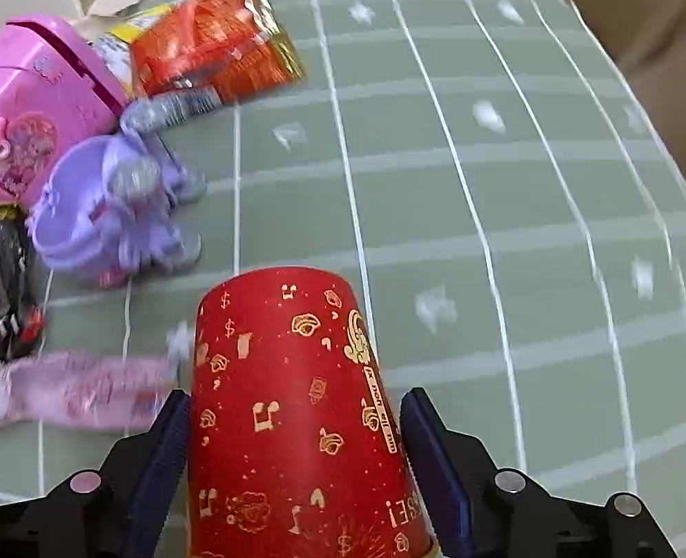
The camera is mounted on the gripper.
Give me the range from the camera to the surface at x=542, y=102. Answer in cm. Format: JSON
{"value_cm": 19.5}
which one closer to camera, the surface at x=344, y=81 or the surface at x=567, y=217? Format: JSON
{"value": "surface at x=567, y=217"}
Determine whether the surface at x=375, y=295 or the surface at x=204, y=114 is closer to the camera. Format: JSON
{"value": "surface at x=375, y=295"}
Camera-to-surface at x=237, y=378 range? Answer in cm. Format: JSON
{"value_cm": 10.2}
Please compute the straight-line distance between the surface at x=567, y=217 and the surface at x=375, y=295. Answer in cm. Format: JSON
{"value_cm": 9.5}
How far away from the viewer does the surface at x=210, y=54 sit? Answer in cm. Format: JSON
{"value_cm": 18.4}
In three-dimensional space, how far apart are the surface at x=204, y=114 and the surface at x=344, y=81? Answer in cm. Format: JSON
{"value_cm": 7.5}
